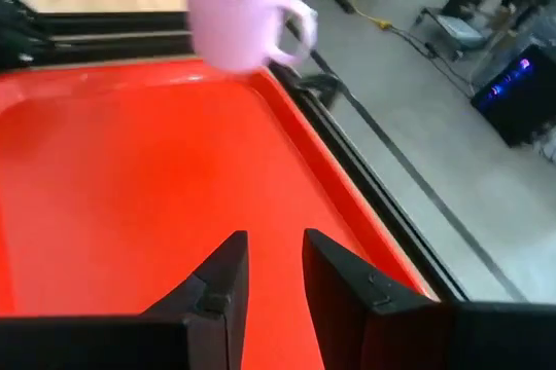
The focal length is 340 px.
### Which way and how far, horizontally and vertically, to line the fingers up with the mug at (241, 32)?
Aligning the claw with the mug at (241, 32) in the end effector's frame takes 1.3 cm left and 7.8 cm up.

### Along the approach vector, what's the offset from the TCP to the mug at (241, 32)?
Projected onto the approach axis, the distance from the fingertips to the mug at (241, 32) comes to 21.0 cm.

